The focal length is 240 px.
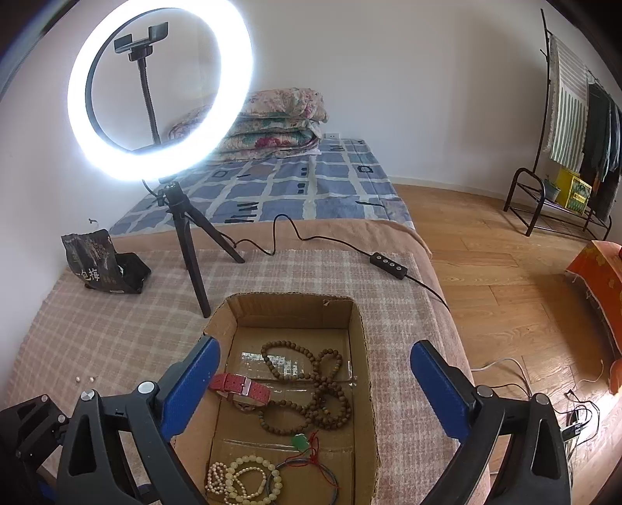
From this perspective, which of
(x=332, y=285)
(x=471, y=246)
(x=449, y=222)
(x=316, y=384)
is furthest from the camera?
(x=449, y=222)

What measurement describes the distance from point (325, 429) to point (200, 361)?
192 mm

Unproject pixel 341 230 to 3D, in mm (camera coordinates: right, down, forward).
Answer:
(59, -81, 489)

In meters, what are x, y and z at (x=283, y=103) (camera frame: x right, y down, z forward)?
(-0.119, -0.679, 0.798)

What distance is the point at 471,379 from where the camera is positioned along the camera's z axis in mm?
255

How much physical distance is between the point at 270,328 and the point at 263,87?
143.9cm

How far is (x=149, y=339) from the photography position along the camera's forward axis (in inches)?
11.86

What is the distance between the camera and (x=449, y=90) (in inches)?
39.60

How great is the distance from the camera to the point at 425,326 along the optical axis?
1.008 ft

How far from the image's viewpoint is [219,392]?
223 millimetres

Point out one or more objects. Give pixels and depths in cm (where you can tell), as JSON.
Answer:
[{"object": "red-strapped watch", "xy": [241, 387], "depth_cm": 20.3}, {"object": "black snack bag", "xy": [101, 262]}, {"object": "shallow cardboard box", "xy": [296, 311], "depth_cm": 29.6}, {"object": "black tripod", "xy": [187, 249], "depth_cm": 31.3}]

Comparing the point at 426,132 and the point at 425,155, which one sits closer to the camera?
the point at 426,132

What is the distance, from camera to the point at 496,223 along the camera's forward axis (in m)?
1.153

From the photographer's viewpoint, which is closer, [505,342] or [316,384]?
[316,384]

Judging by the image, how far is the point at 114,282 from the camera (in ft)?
1.137

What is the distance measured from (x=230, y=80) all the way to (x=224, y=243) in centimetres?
27.2

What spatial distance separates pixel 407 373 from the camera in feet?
0.851

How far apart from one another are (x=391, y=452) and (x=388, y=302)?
0.217 meters
